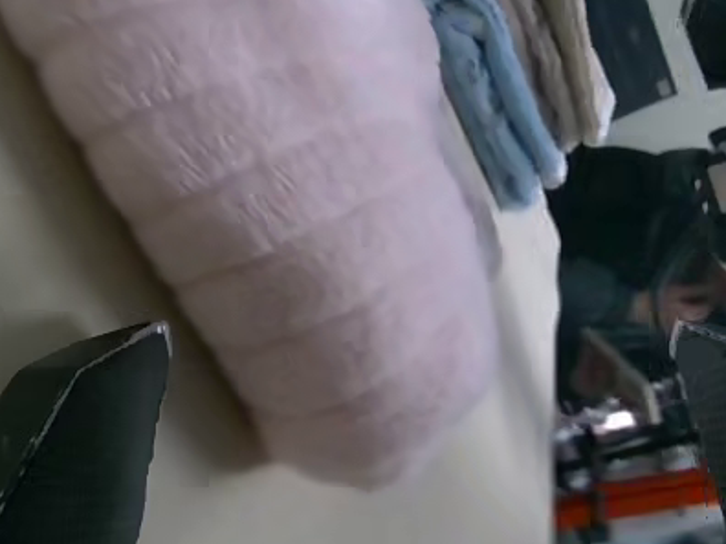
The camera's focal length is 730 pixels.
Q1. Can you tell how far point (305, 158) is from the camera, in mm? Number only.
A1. 95

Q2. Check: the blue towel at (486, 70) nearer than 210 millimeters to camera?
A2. nope

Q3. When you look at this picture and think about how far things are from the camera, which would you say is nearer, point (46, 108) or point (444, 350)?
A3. point (46, 108)

